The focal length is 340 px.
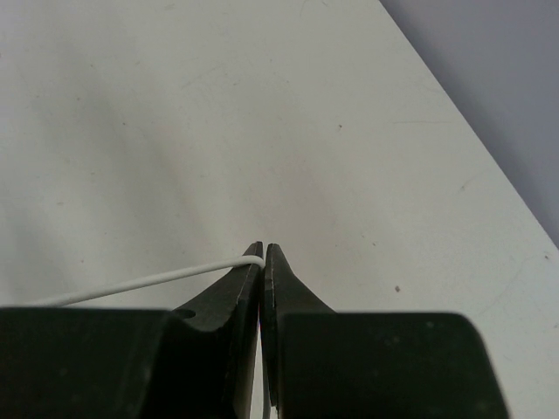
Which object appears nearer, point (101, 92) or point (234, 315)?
point (234, 315)

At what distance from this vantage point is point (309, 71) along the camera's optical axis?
0.445 m

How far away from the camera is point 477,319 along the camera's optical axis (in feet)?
1.268

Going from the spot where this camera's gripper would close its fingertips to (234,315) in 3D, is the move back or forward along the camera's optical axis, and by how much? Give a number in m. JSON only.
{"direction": "back", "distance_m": 0.073}

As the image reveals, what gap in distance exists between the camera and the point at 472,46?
422mm

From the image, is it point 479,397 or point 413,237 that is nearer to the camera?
point 479,397

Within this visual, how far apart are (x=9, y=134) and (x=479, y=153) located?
564 mm

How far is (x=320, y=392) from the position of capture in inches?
1.21

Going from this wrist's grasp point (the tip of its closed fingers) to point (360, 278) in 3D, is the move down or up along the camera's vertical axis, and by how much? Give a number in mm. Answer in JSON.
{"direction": "down", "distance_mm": 54}

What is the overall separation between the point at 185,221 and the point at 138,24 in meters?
0.267

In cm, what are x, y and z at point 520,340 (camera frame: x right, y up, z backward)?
(27.5, -14.3, -38.7)

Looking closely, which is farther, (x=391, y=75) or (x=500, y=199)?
(x=391, y=75)

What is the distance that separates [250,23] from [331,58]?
11.8 centimetres

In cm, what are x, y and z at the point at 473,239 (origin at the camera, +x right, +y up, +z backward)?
(23.6, -3.0, -41.3)

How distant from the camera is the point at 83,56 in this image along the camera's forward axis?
40.6 cm

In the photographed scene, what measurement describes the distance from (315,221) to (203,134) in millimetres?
165

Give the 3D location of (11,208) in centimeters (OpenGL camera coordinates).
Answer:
(-27.6, 0.7, -34.8)

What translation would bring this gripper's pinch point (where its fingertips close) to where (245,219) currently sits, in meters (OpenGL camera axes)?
(-0.031, 0.011, -0.231)

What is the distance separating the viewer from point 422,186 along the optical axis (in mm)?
422

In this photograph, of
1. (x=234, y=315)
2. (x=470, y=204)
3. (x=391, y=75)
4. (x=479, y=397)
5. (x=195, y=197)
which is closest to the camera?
(x=479, y=397)

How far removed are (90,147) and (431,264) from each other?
16.09 inches

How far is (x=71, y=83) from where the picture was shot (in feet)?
1.294

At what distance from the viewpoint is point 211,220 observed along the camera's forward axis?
0.374 metres

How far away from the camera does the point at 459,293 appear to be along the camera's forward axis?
392 millimetres

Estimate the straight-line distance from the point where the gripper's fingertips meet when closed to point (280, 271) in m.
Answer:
0.040

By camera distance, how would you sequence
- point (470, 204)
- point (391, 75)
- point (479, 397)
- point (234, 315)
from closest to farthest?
1. point (479, 397)
2. point (234, 315)
3. point (470, 204)
4. point (391, 75)

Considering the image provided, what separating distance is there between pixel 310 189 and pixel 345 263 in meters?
0.093
